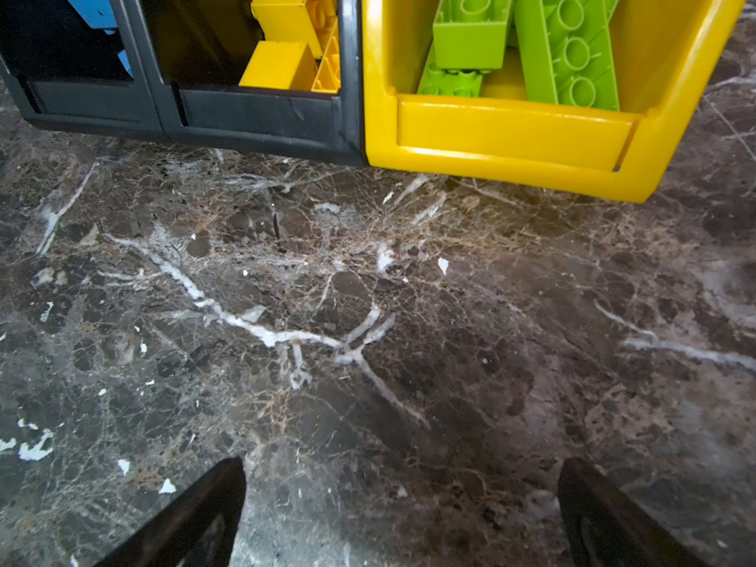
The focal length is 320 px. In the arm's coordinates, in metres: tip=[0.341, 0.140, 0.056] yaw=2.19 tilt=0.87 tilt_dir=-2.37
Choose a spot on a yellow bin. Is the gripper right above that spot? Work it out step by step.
Yellow bin: pixel (495, 136)
Going straight down, the gripper lands at: (415, 462)
Offset right in the image: about 0.043 m
Offset up in the image: about 0.115 m
Image right, in the arm's axes = (cos(yaw), sin(yaw)) = (cos(2.19), sin(2.19)) = (-0.580, 0.814)
Image up, in the arm's axes = (-sin(yaw), cos(yaw)) = (-0.814, -0.580)
Move = offset right * image right + offset up * image up = 0.043 * (-0.580, 0.814) + 0.115 * (-0.814, -0.580) = (-0.119, -0.032) m
New position = tip + move = (0.341, 0.140) + (-0.119, -0.032) = (0.222, 0.108) m
Distance to move = sqrt((-0.119)^2 + (-0.032)^2) = 0.123 m
Lined up (within 0.02 m)? 0.123 >= 0.02, so no
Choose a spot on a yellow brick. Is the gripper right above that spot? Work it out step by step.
Yellow brick: pixel (281, 65)
Going straight down, the gripper lands at: (415, 462)
Offset right in the image: about -0.062 m
Offset up in the image: about 0.184 m
Image right, in the arm's axes = (cos(yaw), sin(yaw)) = (cos(2.19), sin(2.19)) = (-0.580, 0.814)
Image up, in the arm's axes = (-sin(yaw), cos(yaw)) = (-0.814, -0.580)
Move = offset right * image right + offset up * image up = -0.062 * (-0.580, 0.814) + 0.184 * (-0.814, -0.580) = (-0.114, -0.157) m
New position = tip + move = (0.341, 0.140) + (-0.114, -0.157) = (0.227, -0.017) m
Distance to move = sqrt((-0.114)^2 + (-0.157)^2) = 0.194 m
Lined up (within 0.02 m)? 0.194 >= 0.02, so no
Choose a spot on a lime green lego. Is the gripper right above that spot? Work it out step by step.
Lime green lego: pixel (470, 22)
Going straight down, the gripper lands at: (415, 462)
Offset right in the image: about 0.037 m
Offset up in the image: about 0.168 m
Image right, in the arm's axes = (cos(yaw), sin(yaw)) = (cos(2.19), sin(2.19)) = (-0.580, 0.814)
Image up, in the arm's axes = (-sin(yaw), cos(yaw)) = (-0.814, -0.580)
Move = offset right * image right + offset up * image up = 0.037 * (-0.580, 0.814) + 0.168 * (-0.814, -0.580) = (-0.158, -0.067) m
New position = tip + move = (0.341, 0.140) + (-0.158, -0.067) = (0.183, 0.073) m
Distance to move = sqrt((-0.158)^2 + (-0.067)^2) = 0.172 m
Lined up (within 0.02 m)? 0.172 >= 0.02, so no
